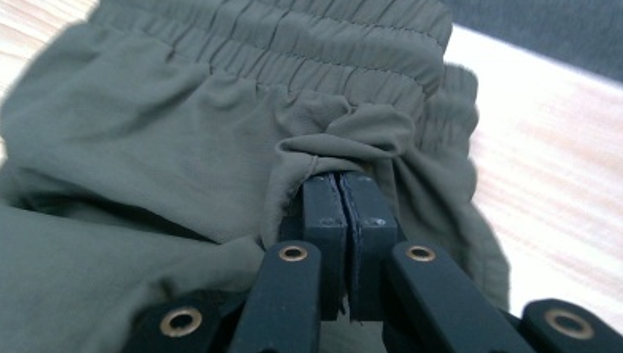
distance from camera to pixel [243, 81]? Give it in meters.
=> 0.185
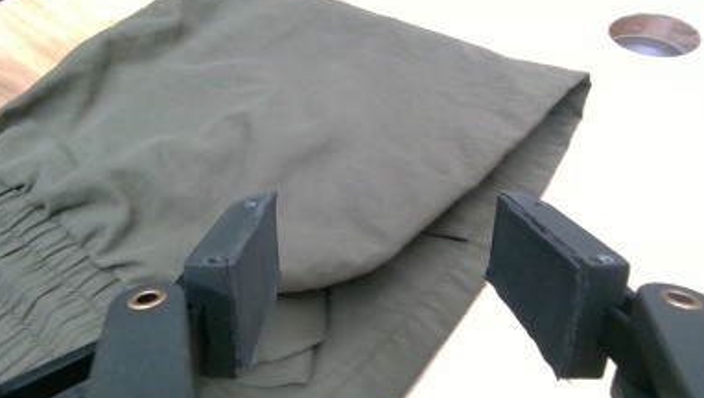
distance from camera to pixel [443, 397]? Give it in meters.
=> 0.140
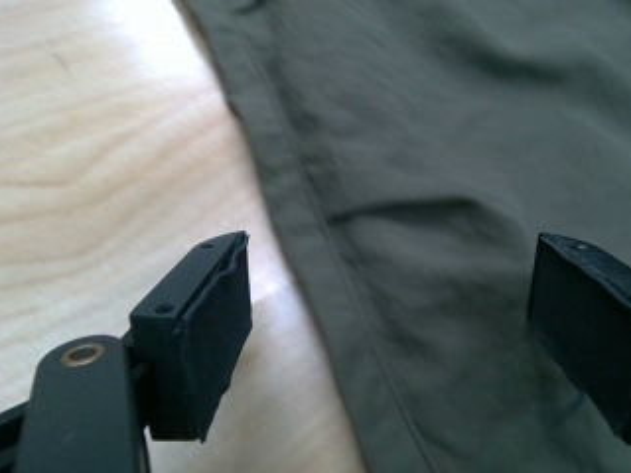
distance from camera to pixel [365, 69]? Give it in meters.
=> 0.160
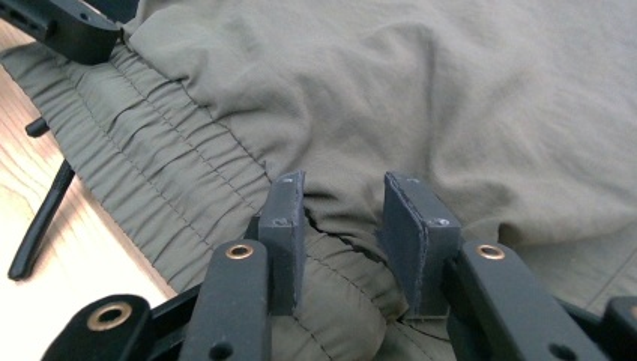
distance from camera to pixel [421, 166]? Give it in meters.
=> 0.140
